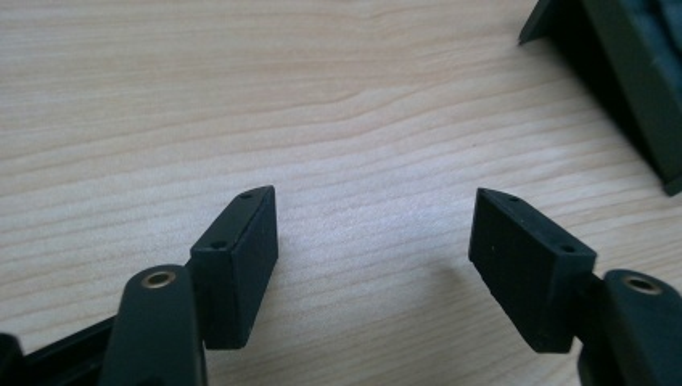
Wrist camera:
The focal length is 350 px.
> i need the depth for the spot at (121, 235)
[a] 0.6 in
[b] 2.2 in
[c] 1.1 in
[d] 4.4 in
d
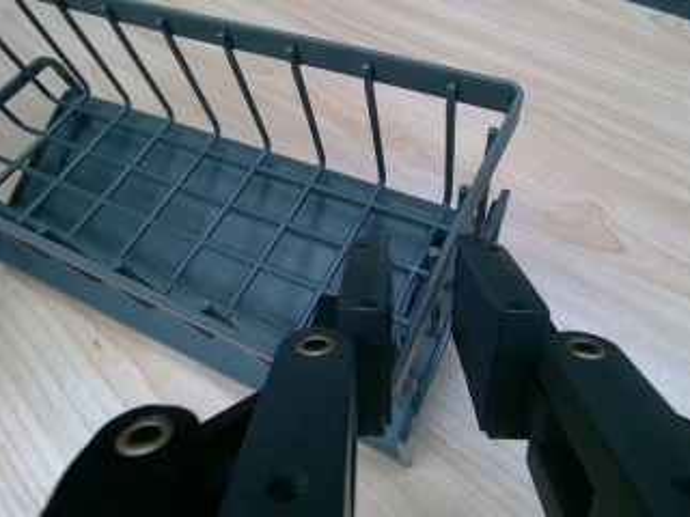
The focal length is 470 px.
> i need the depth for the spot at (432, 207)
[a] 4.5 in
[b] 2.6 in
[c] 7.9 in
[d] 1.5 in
c
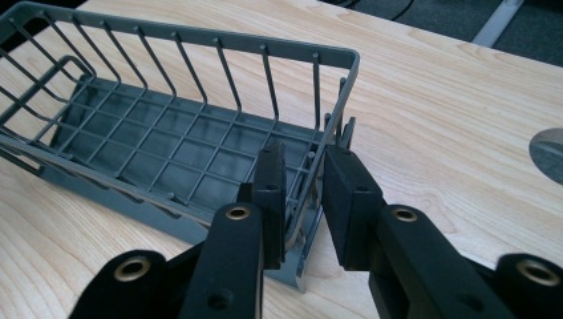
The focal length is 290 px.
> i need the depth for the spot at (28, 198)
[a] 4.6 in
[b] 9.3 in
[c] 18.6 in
b
